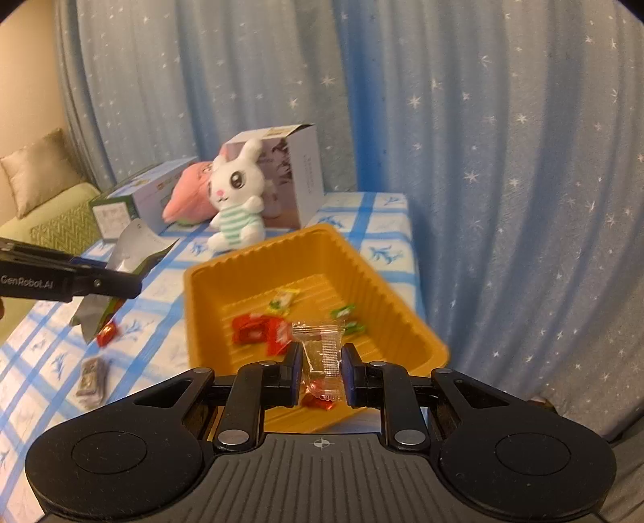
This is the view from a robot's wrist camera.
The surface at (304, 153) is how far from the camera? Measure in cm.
53.2 cm
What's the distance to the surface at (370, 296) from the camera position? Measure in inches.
12.9 in
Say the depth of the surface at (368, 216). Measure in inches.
23.1 in
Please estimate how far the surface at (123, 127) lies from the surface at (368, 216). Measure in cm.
120.0 cm
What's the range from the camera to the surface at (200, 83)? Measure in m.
0.749 m
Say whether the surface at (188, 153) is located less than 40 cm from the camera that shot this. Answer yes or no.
No
